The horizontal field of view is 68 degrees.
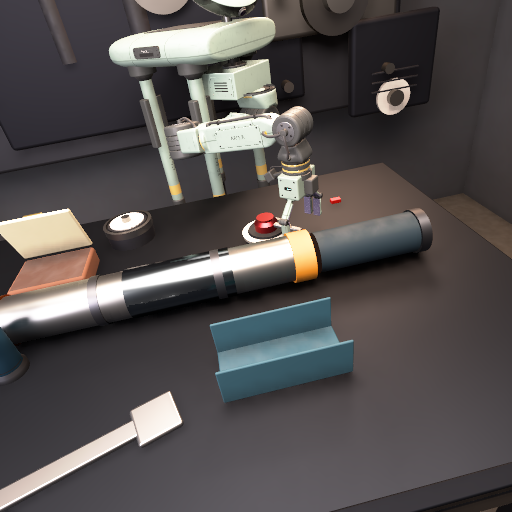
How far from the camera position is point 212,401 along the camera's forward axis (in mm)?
619

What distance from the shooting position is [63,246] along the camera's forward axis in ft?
3.19

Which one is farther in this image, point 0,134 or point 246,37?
point 0,134

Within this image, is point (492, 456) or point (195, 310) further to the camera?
point (195, 310)

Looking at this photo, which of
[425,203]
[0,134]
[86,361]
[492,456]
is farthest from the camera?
[0,134]

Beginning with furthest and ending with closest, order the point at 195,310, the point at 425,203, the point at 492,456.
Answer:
1. the point at 425,203
2. the point at 195,310
3. the point at 492,456

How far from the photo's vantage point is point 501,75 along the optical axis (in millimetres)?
2095

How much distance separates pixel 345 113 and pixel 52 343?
6.413ft

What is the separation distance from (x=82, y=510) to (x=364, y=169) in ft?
3.80

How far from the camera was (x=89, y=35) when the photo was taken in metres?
1.49

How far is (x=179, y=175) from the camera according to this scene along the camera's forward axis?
7.209ft

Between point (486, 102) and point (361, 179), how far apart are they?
1.60m

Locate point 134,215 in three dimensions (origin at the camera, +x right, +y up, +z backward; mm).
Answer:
(-351, 117, -1090)

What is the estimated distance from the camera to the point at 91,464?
559mm

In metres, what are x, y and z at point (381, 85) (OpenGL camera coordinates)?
(0.577, 0.784, -1.737)

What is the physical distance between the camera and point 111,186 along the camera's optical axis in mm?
2160

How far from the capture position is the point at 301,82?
1.73 meters

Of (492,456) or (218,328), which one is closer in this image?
(492,456)

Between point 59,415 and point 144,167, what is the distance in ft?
5.61

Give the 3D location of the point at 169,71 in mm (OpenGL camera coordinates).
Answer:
(-369, 787, -1612)

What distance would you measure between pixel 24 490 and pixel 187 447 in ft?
0.76

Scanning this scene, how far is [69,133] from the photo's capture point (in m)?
1.67

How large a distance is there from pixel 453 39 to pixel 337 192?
156.9 cm
